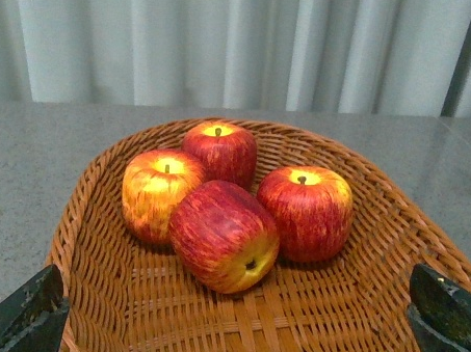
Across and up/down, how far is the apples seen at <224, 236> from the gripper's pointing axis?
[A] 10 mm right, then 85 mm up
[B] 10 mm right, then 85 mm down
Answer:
[B] 10 mm right, then 85 mm down
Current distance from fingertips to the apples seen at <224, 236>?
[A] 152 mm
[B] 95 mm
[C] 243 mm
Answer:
[A] 152 mm
